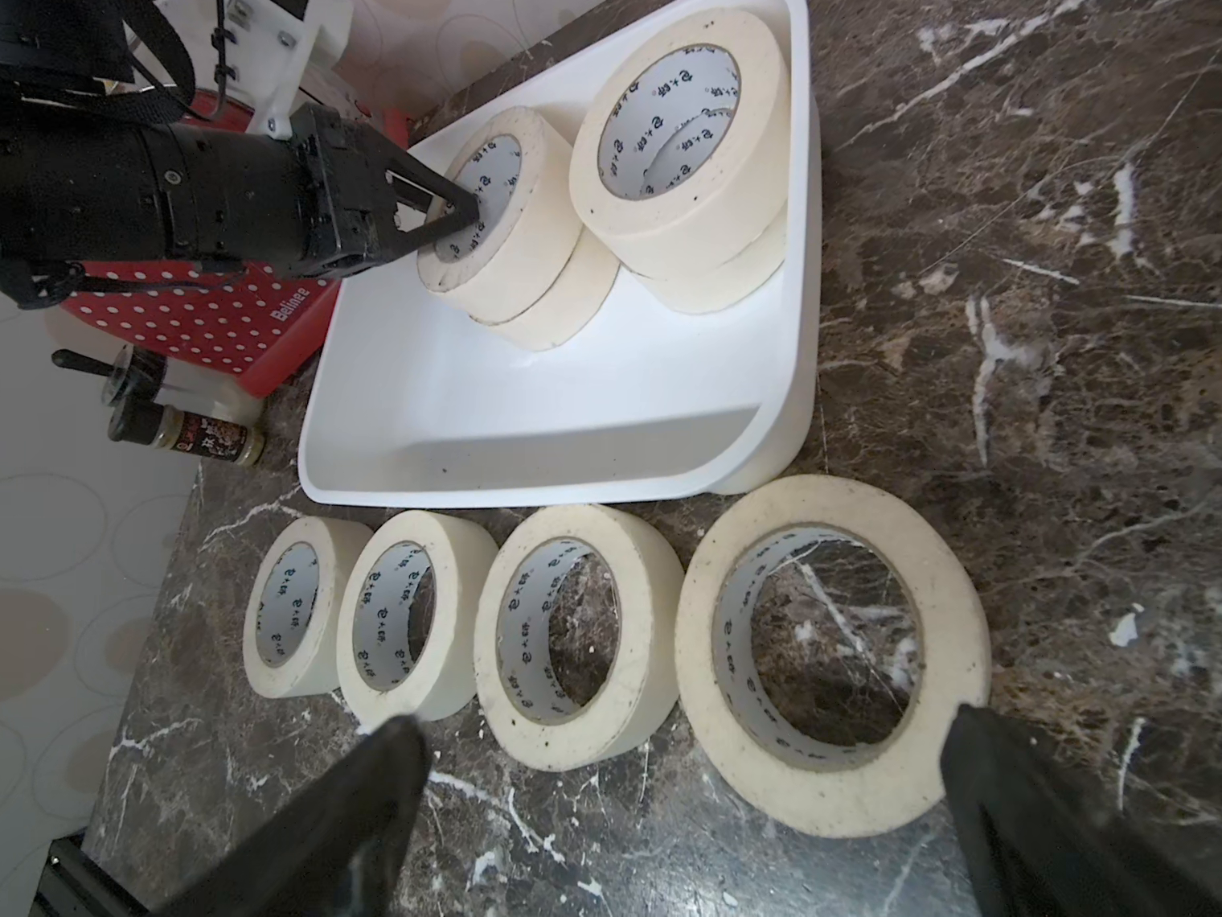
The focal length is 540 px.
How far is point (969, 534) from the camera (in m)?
0.215
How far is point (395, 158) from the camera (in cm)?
29.7
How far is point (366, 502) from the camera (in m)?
0.306
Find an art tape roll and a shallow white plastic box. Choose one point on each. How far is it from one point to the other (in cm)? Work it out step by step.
Art tape roll: at (834, 791), depth ≈ 18.2 cm
Shallow white plastic box: at (669, 405), depth ≈ 30.5 cm
Offset across the image ≈ 14.0 cm
Depth offset = 30.5 − 18.2 = 12.3 cm
Straight-line distance = √(offset across the image² + depth offset²) = √(14.0² + 12.3²) = 18.6 cm
